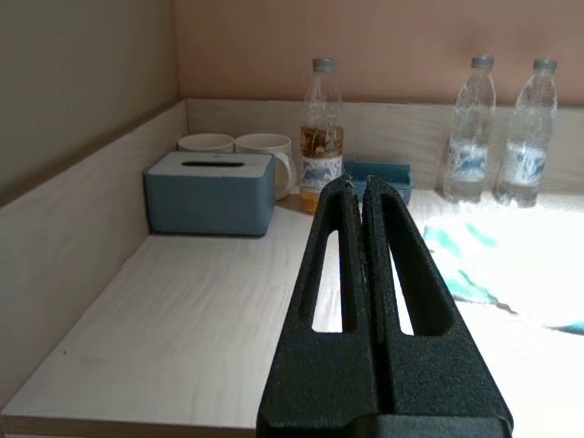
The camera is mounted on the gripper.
Input: depth from camera for the surface at 76,246
In millimetres, please. Roughly is fine. Digits only.
Output: 480
Input: Looking at this photo, what's the depth of the surface at 191,105 (millimetres)? Roughly is fine. Digits only.
Output: 801
Input: In this picture, how far from the camera is the surface at 148,310 (millimetres)? Roughly is fine. Digits only.
Output: 505
Input: Verify: the surface at 82,329 has smaller depth from the camera than the surface at 275,259. True or false?
Output: true
Input: What depth does the camera see the surface at 209,430 at (millimetres)? Roughly is fine. Digits only.
Output: 365
Input: Range to the surface at 156,159 (millimetres)? Roughly is fine. Digits only.
Output: 680
Input: how far the surface at 148,310 from the surface at 191,105
In millimetres, please. Roughly is fine. Digits only.
Output: 415
Input: I'm wondering how far the surface at 156,159 is from the surface at 275,259. In millimetres, please. Roughly is fine. Digits only.
Output: 235
